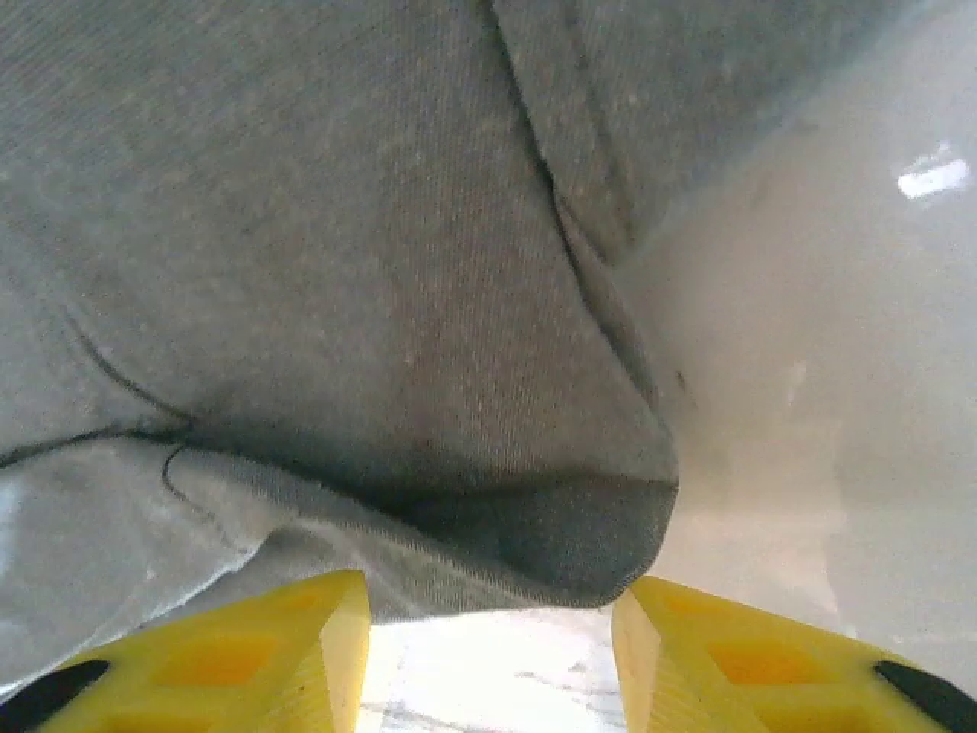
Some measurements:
How far must the jaws travel forward to reach the level of the grey cloth located at 313,237? Round it. Don't use digits. one centimetre
To grab the grey cloth located at 313,237, do I steer left or right? left
In the gripper frame, how far must I translate up or down so I'm aligned with the grey cloth located at 313,237? Round it. Don't use digits. up by five centimetres
